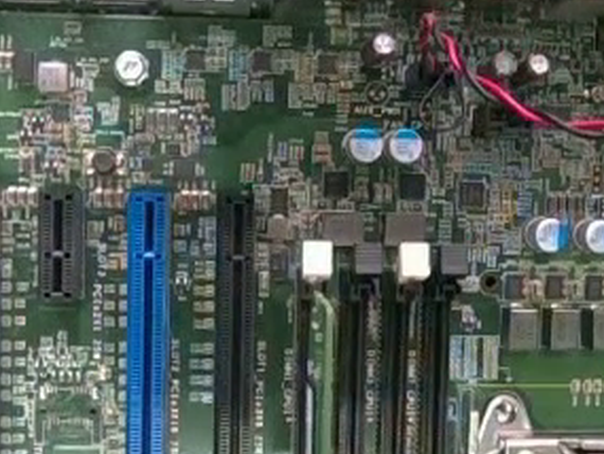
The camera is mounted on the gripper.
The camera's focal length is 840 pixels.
What is the distance between the camera and point (371,211) (centimeters)? Number only.
20.8
How far is point (350,54) located from point (350,317) (centimeters)? Number only.
6.5
Estimate the distance that separates point (371,211) and point (526,141). (in centimeters) Number only.
4.3
What distance is there between point (282,175) and point (3,185) (centimeters)? Number only.
6.8
I want to know how far point (526,141) is from the camera. (in centimeters) Number only.
21.1
How far off is point (3,185) from whoever took this picture (centimeters)? Number only.
20.1
